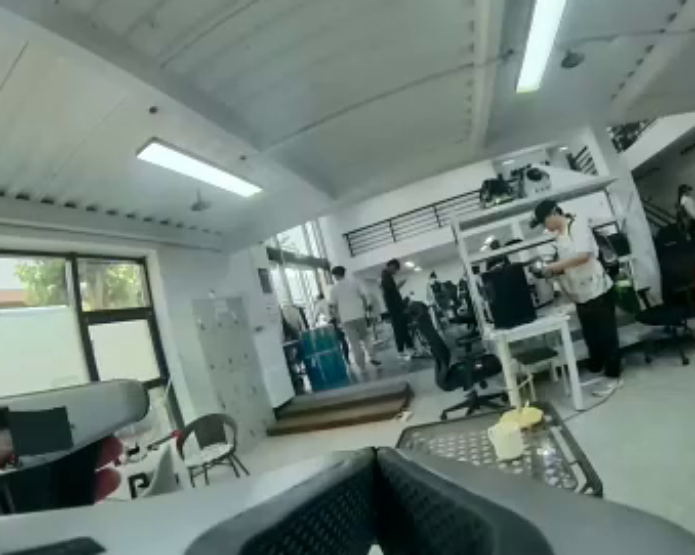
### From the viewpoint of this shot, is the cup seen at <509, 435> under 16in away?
nope

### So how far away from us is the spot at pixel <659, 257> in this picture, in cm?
Looks like 216.7cm.

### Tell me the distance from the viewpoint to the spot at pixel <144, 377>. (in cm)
It's about 321.9cm away.

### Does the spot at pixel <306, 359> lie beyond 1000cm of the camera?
nope

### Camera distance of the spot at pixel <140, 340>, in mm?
3330mm or so.

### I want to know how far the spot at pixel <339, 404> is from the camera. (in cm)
About 360.8cm from the camera.

